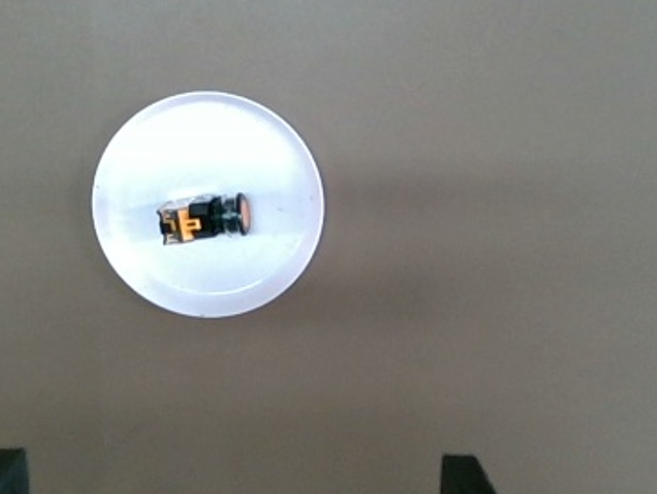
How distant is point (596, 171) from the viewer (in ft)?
1.829

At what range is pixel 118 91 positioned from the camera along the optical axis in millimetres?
520

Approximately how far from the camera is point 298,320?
0.578 m

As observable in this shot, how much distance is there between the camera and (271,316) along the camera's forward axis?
0.575 m

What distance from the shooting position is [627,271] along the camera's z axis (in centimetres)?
58.1

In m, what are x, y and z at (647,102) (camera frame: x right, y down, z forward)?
(0.243, -0.111, 0.545)

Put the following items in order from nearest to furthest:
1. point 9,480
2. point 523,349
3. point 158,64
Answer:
point 9,480 < point 158,64 < point 523,349

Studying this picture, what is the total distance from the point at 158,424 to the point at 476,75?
38.3 cm

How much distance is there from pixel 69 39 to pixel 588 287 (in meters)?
0.452

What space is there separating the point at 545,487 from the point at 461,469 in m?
0.532

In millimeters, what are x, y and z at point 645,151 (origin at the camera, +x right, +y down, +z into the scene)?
(245, -74, 555)

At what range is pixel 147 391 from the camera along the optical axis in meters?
0.586

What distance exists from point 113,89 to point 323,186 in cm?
17.7

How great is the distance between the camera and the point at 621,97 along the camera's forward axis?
1.780ft

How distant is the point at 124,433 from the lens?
59.3cm

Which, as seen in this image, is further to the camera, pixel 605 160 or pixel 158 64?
pixel 605 160

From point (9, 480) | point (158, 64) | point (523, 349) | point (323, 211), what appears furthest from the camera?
point (523, 349)

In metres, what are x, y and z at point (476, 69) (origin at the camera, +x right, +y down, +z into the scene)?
(0.111, -0.134, 0.531)

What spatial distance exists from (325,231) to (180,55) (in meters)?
0.175

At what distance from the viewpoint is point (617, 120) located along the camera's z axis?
547 mm

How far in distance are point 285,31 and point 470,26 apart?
0.453 feet

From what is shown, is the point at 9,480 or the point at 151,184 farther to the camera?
the point at 151,184

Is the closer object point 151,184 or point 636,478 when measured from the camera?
point 151,184
